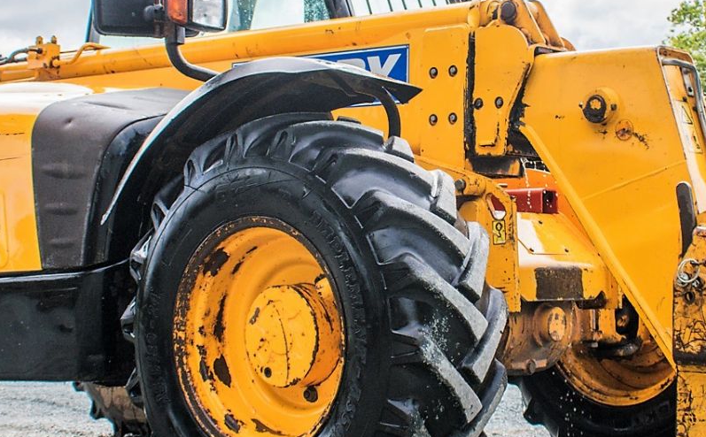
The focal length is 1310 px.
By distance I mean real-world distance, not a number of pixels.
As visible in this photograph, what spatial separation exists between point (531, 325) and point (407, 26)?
1.32 metres

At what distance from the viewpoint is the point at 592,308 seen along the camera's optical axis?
4981 mm

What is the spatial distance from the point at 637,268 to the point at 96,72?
9.21ft

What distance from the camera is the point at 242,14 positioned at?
225 inches

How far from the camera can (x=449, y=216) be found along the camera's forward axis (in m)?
3.93

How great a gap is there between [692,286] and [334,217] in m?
1.08

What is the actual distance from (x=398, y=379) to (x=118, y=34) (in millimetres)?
1987

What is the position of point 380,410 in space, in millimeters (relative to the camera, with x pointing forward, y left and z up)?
(3794, -82, -549)

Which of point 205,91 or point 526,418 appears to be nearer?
point 205,91

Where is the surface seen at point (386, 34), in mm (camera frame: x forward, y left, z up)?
(5191, -134, 735)

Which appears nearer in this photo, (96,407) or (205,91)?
(205,91)

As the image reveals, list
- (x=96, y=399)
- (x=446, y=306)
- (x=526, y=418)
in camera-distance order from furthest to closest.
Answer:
(x=96, y=399), (x=526, y=418), (x=446, y=306)

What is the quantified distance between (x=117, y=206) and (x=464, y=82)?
1.39m

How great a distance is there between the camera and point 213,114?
446 cm

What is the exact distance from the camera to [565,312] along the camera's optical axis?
4813 mm

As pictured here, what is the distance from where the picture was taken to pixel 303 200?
3.99 metres

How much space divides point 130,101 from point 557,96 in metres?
1.63

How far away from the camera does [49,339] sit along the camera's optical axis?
486cm

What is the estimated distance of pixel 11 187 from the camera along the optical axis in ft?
16.6

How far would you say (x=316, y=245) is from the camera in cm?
394

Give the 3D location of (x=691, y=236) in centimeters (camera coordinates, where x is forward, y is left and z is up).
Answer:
(394, -103, -6)

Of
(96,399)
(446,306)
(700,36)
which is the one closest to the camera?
(446,306)
